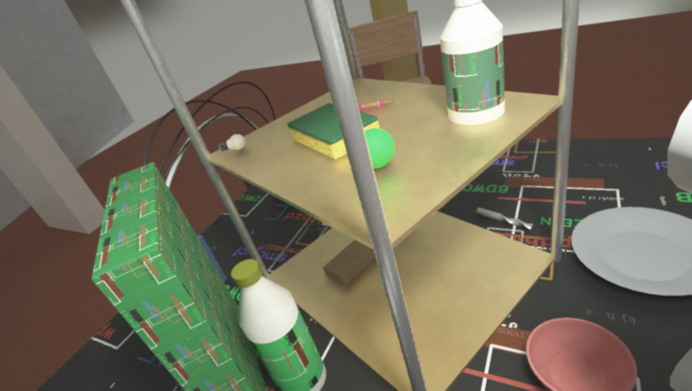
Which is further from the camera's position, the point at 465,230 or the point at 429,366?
the point at 465,230

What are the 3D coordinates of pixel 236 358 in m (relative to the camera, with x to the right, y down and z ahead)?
(-0.120, 0.178, 0.429)

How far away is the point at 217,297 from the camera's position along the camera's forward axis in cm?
49.1

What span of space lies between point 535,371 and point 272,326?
29.2 cm

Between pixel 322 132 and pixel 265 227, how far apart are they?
434 mm

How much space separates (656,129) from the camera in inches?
86.09

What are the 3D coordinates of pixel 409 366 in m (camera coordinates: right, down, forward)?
(0.063, 0.169, 0.388)

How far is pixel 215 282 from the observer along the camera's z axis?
528mm

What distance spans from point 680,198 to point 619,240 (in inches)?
5.96

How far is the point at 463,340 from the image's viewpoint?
1.685 ft

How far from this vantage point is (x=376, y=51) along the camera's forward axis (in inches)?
94.01

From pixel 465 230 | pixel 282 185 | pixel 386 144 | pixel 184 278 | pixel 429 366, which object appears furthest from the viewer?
pixel 465 230

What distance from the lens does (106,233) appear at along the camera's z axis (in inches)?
14.43

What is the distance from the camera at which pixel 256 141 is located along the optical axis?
0.580m

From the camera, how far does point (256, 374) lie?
510 millimetres

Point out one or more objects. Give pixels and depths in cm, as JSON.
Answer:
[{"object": "ball", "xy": [379, 147], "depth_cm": 39.9}, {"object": "bulb", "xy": [233, 143], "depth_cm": 55.4}, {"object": "bottle", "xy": [277, 331], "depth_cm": 43.4}]

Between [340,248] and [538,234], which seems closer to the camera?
[538,234]

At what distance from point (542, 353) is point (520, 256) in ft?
0.570
